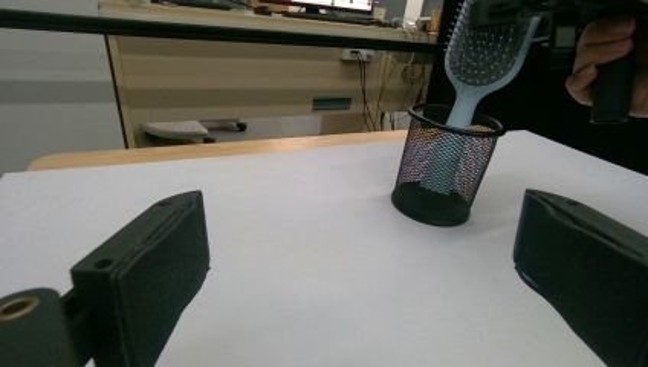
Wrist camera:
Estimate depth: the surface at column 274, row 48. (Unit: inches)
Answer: About 53.8 inches.
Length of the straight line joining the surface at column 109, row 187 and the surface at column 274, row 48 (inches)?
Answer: My estimate is 46.7 inches.
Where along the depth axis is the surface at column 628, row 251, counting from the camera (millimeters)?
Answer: Around 62 millimeters.
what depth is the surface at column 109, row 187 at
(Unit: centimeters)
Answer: It's 32.0 centimeters away.
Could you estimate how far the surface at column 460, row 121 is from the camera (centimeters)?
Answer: It's roughly 32.8 centimeters from the lens.
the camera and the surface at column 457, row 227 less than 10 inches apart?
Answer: No.
